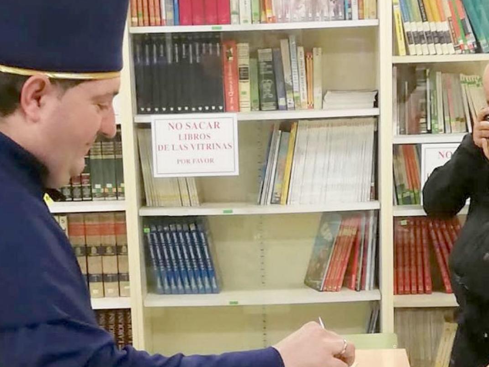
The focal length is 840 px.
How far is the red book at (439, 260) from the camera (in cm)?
335.5
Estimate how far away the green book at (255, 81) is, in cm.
329.5
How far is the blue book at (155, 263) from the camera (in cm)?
340.4
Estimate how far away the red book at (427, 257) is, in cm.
337.7
